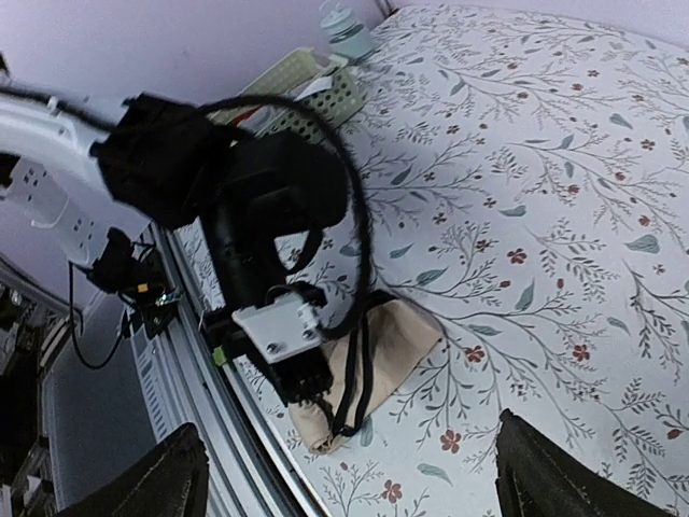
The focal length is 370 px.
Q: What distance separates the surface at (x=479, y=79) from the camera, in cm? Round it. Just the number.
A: 45
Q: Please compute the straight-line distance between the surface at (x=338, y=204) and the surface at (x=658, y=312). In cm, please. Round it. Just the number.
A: 27
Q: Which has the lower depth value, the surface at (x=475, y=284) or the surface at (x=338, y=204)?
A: surface at (x=338, y=204)
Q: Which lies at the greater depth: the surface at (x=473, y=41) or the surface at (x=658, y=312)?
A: surface at (x=473, y=41)
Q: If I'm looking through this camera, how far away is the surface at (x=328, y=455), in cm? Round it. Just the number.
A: 29
